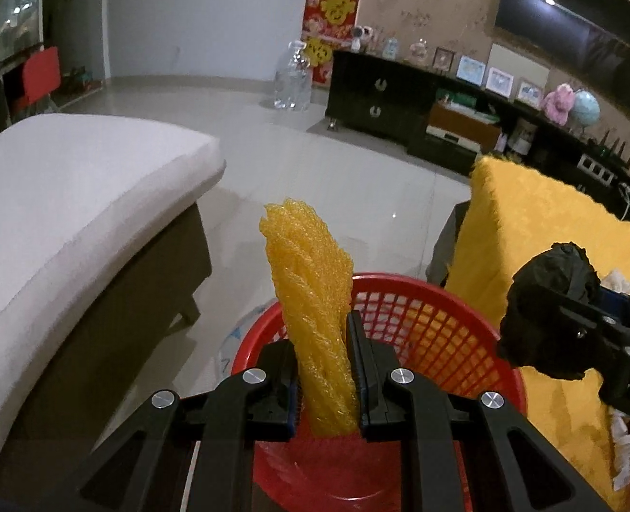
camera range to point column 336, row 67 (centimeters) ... 118.4
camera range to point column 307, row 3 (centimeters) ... 131.0
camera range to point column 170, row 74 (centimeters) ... 204.5
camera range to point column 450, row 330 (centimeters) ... 23.7
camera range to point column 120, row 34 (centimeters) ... 186.0
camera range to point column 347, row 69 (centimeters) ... 117.0
